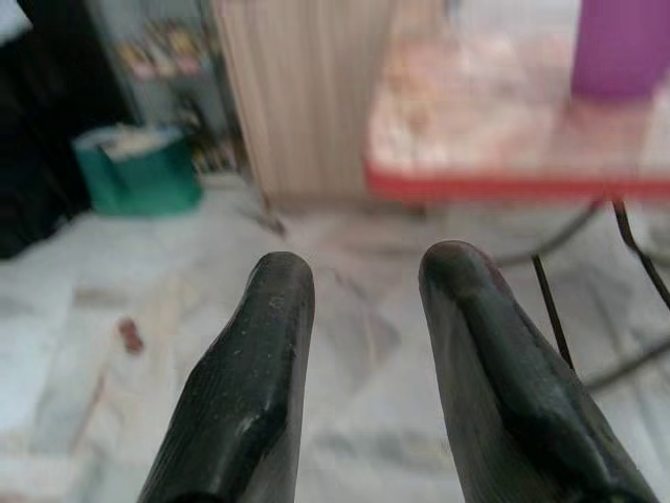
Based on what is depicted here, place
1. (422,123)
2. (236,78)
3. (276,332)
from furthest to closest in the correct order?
1. (236,78)
2. (422,123)
3. (276,332)

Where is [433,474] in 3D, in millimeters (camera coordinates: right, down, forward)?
(181, 418, 805)

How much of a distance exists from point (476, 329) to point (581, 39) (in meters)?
0.294

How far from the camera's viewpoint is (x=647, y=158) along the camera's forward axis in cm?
22.8

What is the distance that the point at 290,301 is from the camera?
0.078 m

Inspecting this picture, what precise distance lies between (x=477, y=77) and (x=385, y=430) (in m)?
0.734

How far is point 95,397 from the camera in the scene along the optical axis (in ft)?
3.359

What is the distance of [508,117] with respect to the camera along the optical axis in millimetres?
280

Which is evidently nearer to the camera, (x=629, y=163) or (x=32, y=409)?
(x=629, y=163)

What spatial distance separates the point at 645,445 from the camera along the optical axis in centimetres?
81.7

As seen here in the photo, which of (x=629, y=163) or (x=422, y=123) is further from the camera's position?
(x=422, y=123)

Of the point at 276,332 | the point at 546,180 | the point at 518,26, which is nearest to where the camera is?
the point at 276,332

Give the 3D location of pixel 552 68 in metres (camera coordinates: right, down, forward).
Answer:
(0.178, -0.154, 0.350)

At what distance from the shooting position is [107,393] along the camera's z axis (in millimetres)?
1030

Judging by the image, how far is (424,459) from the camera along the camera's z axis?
82.6cm

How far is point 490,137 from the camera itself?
0.261 meters

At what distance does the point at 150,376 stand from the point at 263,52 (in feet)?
2.939

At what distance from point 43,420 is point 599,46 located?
4.055ft

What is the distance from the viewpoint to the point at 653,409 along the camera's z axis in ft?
2.858

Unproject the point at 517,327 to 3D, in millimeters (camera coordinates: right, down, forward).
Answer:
(29, 12, 69)

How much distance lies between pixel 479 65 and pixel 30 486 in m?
1.118

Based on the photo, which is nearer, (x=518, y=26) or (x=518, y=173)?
(x=518, y=173)

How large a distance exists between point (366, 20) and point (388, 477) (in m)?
1.038
